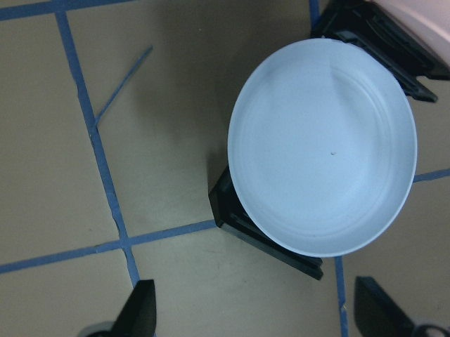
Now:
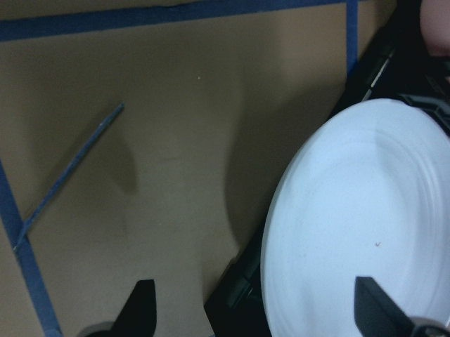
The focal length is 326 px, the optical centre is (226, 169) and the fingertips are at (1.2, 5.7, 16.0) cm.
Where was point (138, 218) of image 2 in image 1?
[163, 124]
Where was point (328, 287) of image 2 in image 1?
[290, 178]
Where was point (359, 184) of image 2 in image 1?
[317, 106]
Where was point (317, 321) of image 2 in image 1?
[280, 200]
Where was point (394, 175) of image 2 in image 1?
[349, 102]
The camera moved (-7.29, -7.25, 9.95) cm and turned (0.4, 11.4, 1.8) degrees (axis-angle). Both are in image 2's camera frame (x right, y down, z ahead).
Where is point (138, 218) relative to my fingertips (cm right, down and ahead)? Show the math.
Match in image 1: (163, 124)
Lens distortion: small
Without the rotation = (163, 124) rotated by (-0.4, -11.4, -1.8) degrees = (91, 127)
Shift in y = 127 - 218 = -91 px
Pixels from centre = 127 - 169 = -42 px
Depth = (focal length · move down - pixels from centre · move ahead) / shift = (326 · (-7.25) - (-42) · 9.95) / (-91) = (-2363.5 - (-417.9)) / (-91) = -1945.6 / (-91) = 21.4 cm
Right of the camera = (x - centre x) · depth / focal length = (138 - 226) · 21.4 / 326 = -5.8 cm
Down from the camera = (y - centre y) · depth / focal length = (218 - 169) · 21.4 / 326 = 3.2 cm
From the fingertips = (right, down, depth) - fingertips = (-5.8, 3.2, 21.4) - (1.2, 5.7, 16.0) = (-7.0, -2.5, 5.4) cm
Is that point where the fingertips would close? no
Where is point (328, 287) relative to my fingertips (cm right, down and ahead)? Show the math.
Match in image 1: (290, 178)
Lens distortion: small
Without the rotation = (290, 178) rotated by (-0.4, -11.4, -1.8) degrees = (225, 179)
Shift in y = 179 - 287 = -108 px
Pixels from centre = 179 - 169 = 10 px
Depth = (focal length · move down - pixels from centre · move ahead) / shift = (326 · (-7.25) - 10 · 9.95) / (-108) = (-2363.5 - 99.5) / (-108) = -2463 / (-108) = 22.8 cm
Right of the camera = (x - centre x) · depth / focal length = (328 - 226) · 22.8 / 326 = 7.1 cm
Down from the camera = (y - centre y) · depth / focal length = (287 - 169) · 22.8 / 326 = 8.3 cm
From the fingertips = (right, down, depth) - fingertips = (7.1, 8.3, 22.8) - (1.2, 5.7, 16.0) = (5.9, 2.6, 6.8) cm
Is that point where the fingertips would close? no
